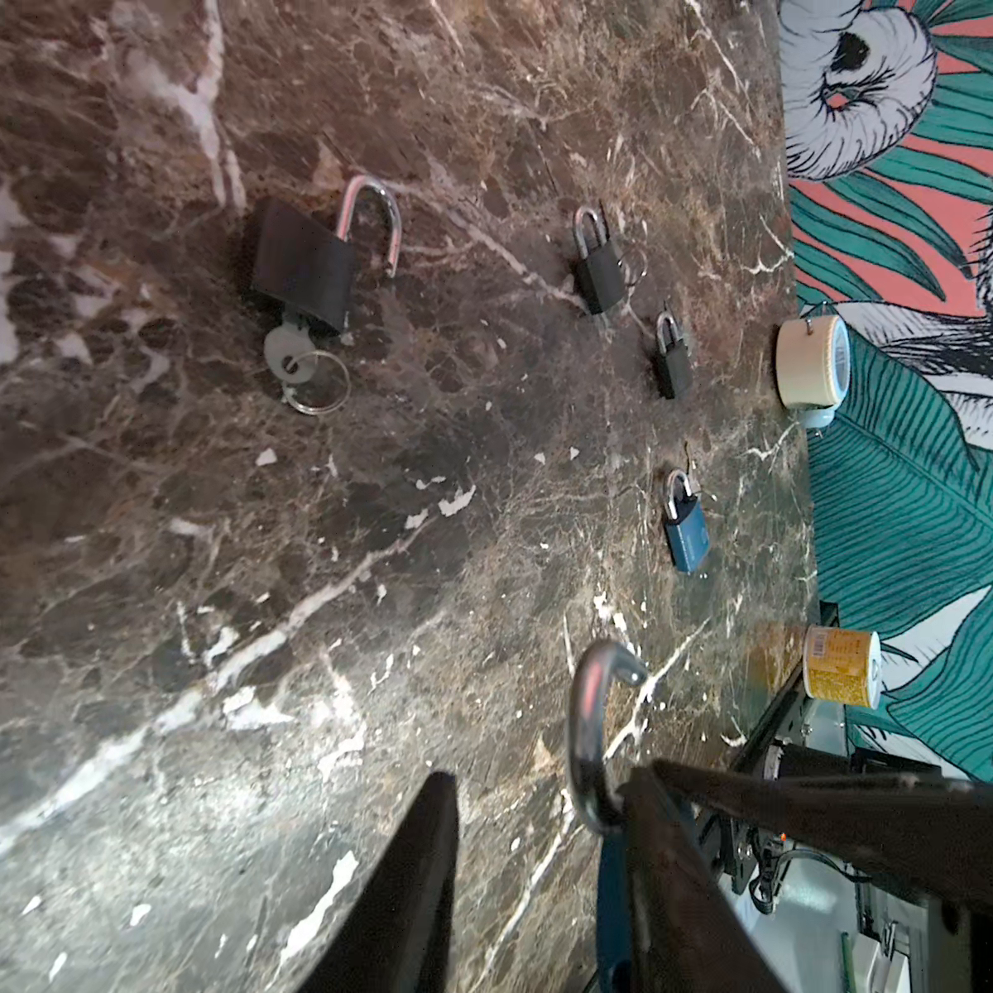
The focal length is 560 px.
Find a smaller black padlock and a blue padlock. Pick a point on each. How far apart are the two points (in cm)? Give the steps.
Smaller black padlock: pixel (672, 363), depth: about 36.4 cm
Blue padlock: pixel (683, 511), depth: about 37.3 cm
Offset across the image: about 9.1 cm
Depth offset = 37.3 - 36.4 = 0.9 cm
Distance = sqrt(offset across the image^2 + depth offset^2) = sqrt(9.1^2 + 0.9^2) = 9.1 cm
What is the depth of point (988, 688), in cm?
63.6
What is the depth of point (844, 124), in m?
0.648
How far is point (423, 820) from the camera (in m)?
0.080
